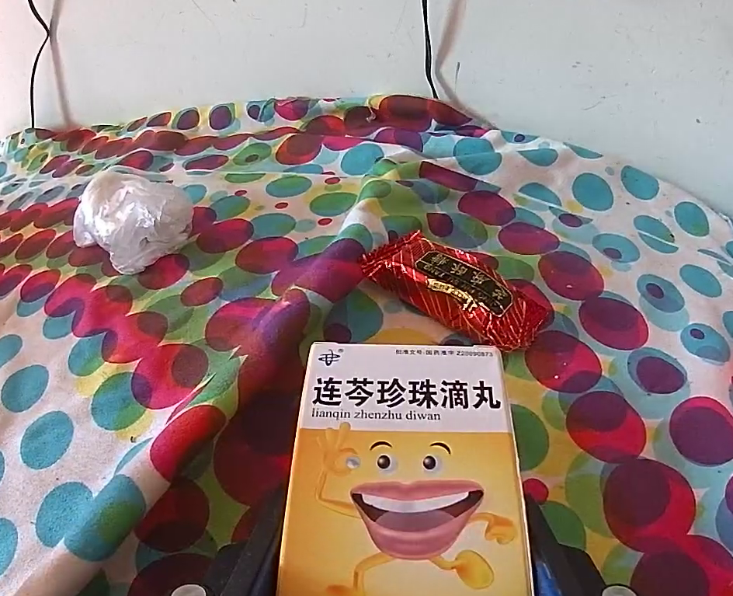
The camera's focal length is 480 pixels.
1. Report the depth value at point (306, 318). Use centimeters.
14.9 cm.
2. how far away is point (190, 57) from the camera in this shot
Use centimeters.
31.5 cm.
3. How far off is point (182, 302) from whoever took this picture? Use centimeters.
18.8 cm.
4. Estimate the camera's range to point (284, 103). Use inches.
12.3 in.
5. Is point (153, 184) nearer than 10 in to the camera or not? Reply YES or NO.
YES.
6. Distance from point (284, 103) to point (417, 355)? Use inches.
10.0 in.
